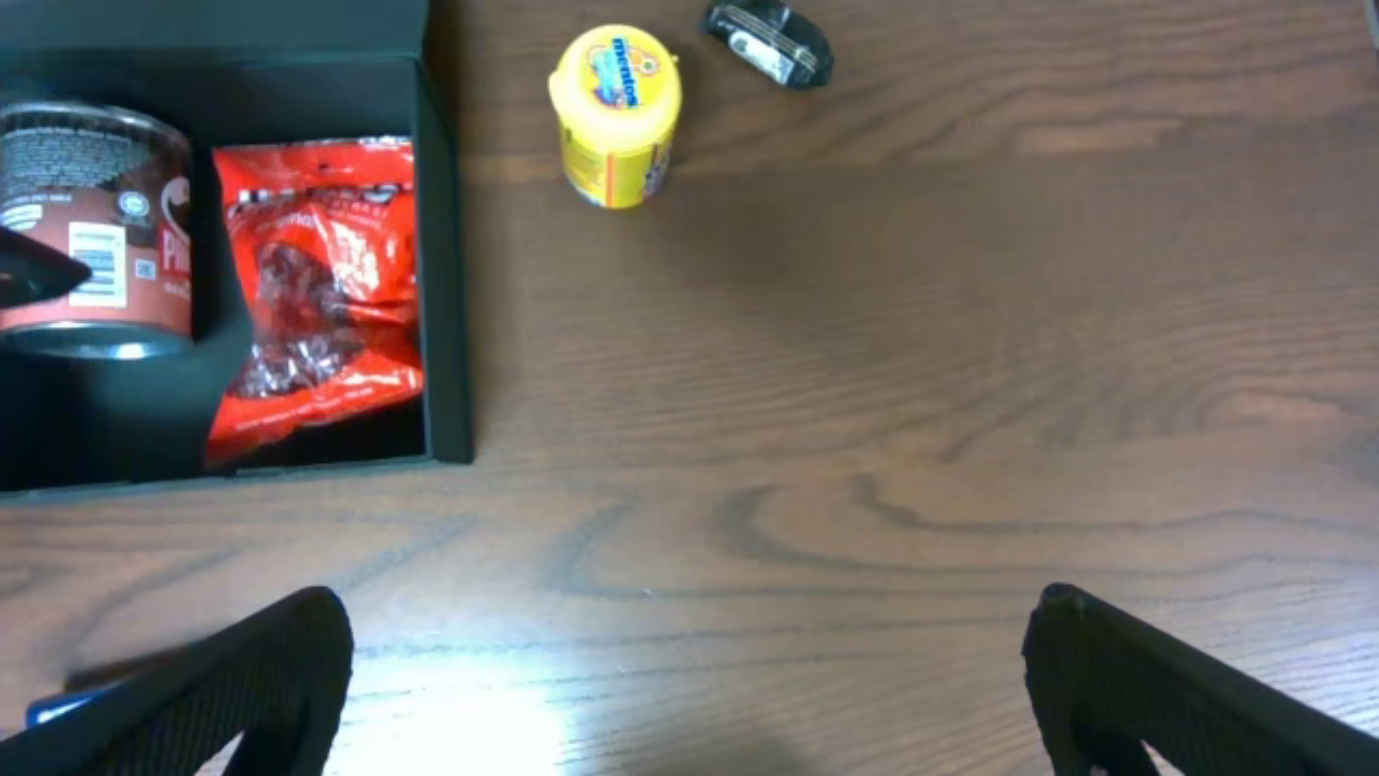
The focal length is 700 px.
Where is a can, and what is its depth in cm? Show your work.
Pixel: (615, 78)
Opposite edges: (560, 126), (679, 105)
Apparent span = sqrt((679 - 560)**2 + (126 - 105)**2) = 121 px
Physical span ~ 5.4 cm
Depth = focal length * physical span / apparent span = 700 * 5.4 / 121 = 31.2 cm
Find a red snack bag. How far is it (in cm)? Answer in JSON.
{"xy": [317, 195], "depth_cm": 33.2}
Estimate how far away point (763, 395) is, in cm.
38.7
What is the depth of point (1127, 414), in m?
0.410
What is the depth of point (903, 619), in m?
0.379
